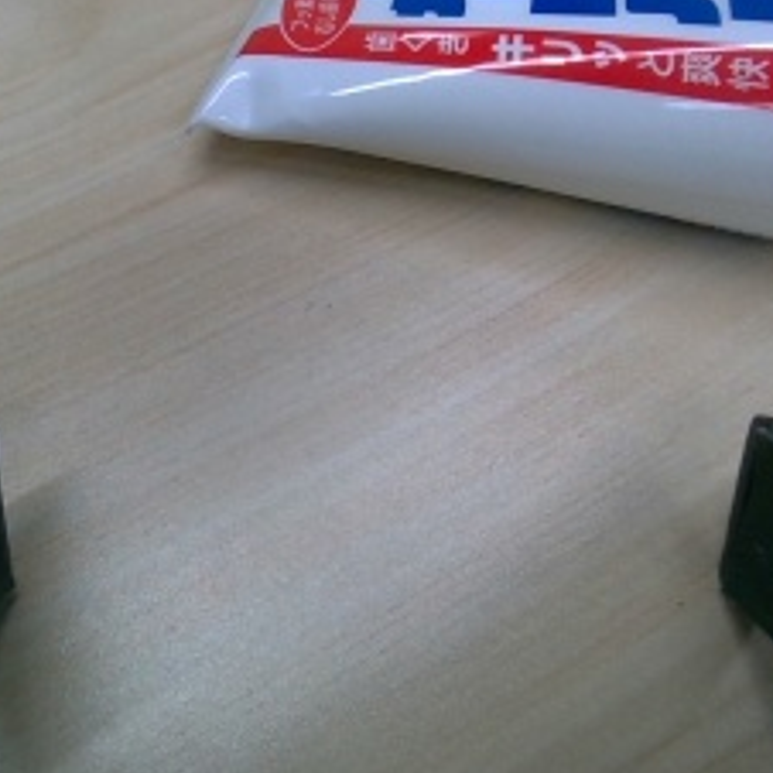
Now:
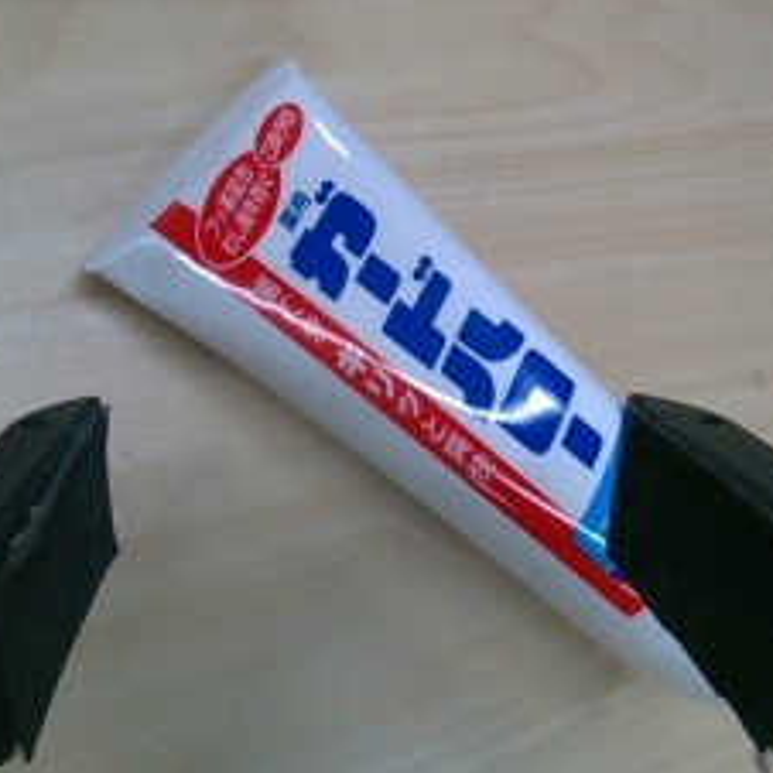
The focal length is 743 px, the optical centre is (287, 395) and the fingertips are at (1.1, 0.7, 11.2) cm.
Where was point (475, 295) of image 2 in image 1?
out of view
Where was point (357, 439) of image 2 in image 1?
[565, 144]
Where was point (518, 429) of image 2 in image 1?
[770, 11]
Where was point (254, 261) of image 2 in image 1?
[356, 26]
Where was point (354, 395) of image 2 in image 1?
[534, 84]
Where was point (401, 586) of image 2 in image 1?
[733, 346]
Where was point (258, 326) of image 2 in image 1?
[388, 77]
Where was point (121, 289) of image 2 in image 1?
[230, 130]
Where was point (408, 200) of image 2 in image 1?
out of view
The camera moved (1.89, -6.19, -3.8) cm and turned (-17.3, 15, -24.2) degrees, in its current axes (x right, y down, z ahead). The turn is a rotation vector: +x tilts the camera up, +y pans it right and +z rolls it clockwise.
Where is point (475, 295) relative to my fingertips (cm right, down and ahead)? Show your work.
Same point in image 1: out of view, so can't triangulate
Depth ≈ 14.4 cm
Right of the camera = (x − centre x) × depth / focal length = (475 − 287) × 14.4 / 743 = 3.6 cm
Down from the camera = (y − centre y) × depth / focal length = (295 − 395) × 14.4 / 743 = -1.9 cm
From the fingertips = (right, down, depth) − fingertips = (3.6, -1.9, 14.4) − (1.1, 0.7, 11.2) = (2.5, -2.6, 3.2) cm
Between the fingers? no
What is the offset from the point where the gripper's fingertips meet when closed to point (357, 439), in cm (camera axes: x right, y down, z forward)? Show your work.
Same point in image 1: (565, 144)
Lens distortion: small
Without the rotation = (565, 144) rotated by (17.3, -15, 24.2) degrees = (513, 10)
Shift in y = 10 − 439 = -429 px
Pixels from centre = 10 − 395 = -385 px
Depth = (focal length × move down − pixels from centre × move ahead) / shift = (743 × (-6.19) − (-385) × (-3.8)) / (-429) = (-4599.17 − 1463) / (-429) = -6062.17 / (-429) = 14.1 cm
Right of the camera = (x − centre x) × depth / focal length = (357 − 287) × 14.1 / 743 = 1.3 cm
Down from the camera = (y − centre y) × depth / focal length = (439 − 395) × 14.1 / 743 = 0.8 cm
From the fingertips = (right, down, depth) − fingertips = (1.3, 0.8, 14.1) − (1.1, 0.7, 11.2) = (0.2, 0.1, 2.9) cm
Between the fingers? no
